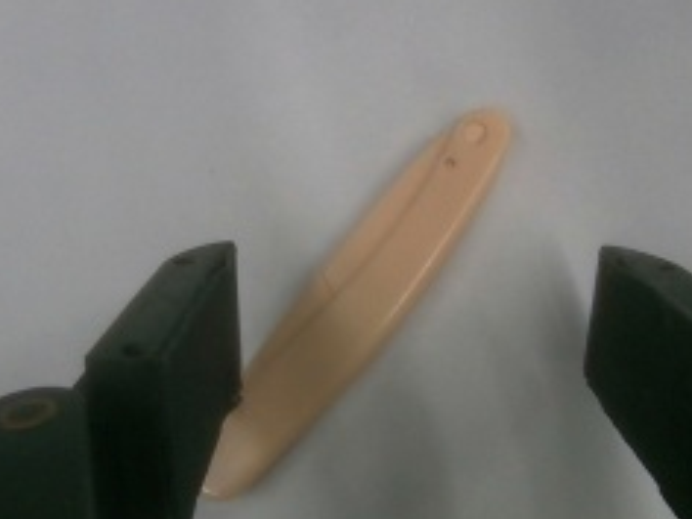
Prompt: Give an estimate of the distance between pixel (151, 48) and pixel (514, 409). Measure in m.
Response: I'd say 0.10 metres.

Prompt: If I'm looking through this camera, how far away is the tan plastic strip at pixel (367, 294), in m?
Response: About 0.11 metres from the camera.

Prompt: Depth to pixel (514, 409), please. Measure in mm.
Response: 112 millimetres.

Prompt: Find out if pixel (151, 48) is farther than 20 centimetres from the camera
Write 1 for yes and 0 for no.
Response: 0

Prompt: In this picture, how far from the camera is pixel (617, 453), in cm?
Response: The depth is 11 centimetres.

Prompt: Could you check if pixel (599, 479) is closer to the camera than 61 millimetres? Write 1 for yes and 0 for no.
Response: 0

